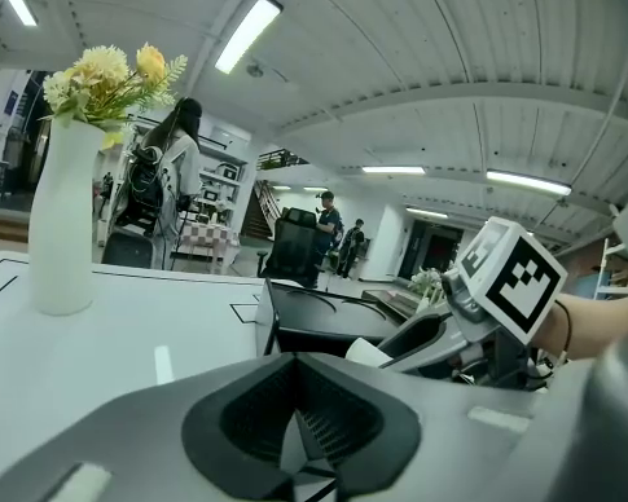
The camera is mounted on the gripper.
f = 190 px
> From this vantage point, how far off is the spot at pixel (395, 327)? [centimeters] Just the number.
29.1
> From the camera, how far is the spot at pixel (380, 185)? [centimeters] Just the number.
503.3
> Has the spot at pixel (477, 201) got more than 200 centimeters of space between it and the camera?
Yes.
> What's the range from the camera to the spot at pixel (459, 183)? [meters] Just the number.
3.312
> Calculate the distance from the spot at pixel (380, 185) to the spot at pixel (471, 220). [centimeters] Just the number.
254.6
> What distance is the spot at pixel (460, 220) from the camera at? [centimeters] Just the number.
450.1
